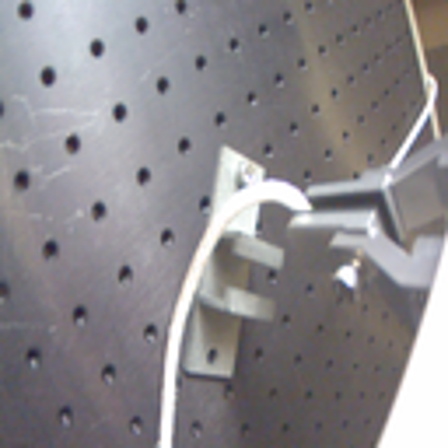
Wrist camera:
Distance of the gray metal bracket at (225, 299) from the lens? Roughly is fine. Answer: 160 mm
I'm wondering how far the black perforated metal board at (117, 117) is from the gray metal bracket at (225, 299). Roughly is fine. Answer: 82 mm
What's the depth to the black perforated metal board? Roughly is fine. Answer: 167 mm
